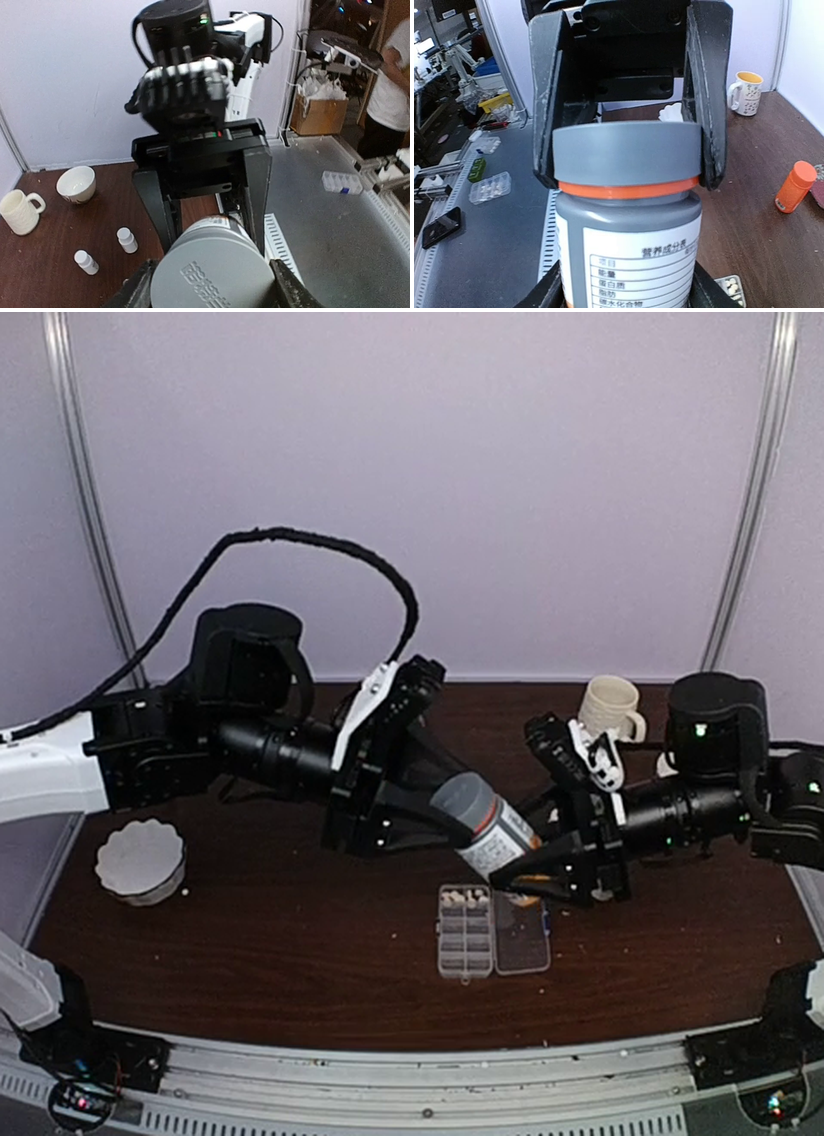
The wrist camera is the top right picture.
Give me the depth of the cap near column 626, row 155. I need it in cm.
5.3 centimetres
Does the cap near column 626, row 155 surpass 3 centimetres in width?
no
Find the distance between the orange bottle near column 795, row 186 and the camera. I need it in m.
0.309 metres
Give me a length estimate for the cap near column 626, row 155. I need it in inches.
1.7 inches
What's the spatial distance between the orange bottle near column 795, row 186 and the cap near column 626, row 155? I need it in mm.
412 millimetres
